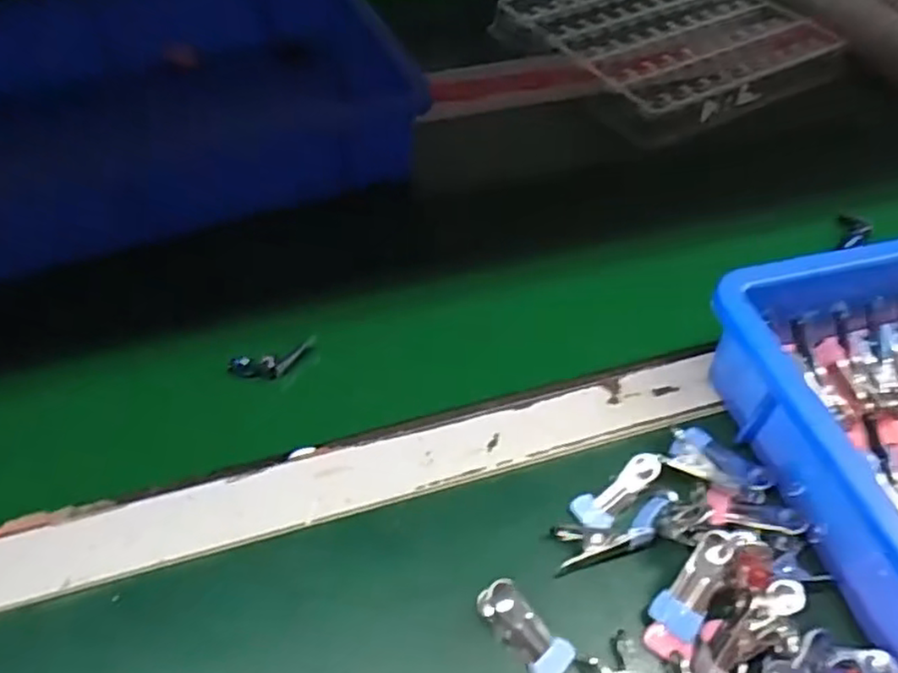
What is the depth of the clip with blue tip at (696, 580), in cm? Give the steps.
Edge pixels: (731, 540), (665, 629)
True size: about 5.3 cm
Apparent size = sqrt((731 - 665)^2 + (629 - 540)^2) = 111 px
Focal length: about 660 px
Depth = focal length * true size / apparent size = 660 * 5.3 / 111 = 31.5 cm
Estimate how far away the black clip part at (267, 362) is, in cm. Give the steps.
Edge pixels: (227, 369), (314, 345)
True size: about 5.8 cm
Apparent size = sqrt((314 - 227)^2 + (369 - 345)^2) = 90 px
Depth = focal length * true size / apparent size = 660 * 5.8 / 90 = 42.5 cm
